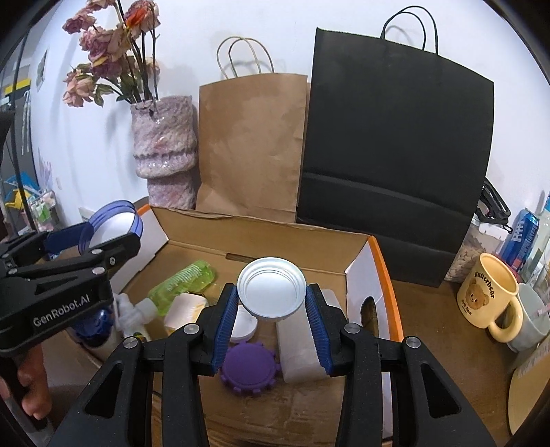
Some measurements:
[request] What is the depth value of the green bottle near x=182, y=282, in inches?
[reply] 8.0 in
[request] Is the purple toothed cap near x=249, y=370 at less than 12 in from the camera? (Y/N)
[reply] Y
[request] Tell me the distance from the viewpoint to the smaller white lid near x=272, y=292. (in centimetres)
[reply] 11.5 cm
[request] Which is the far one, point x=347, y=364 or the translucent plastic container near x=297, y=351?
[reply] the translucent plastic container near x=297, y=351
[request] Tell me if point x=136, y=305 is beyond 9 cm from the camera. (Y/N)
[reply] Y
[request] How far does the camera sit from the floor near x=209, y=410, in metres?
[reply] 0.126 m
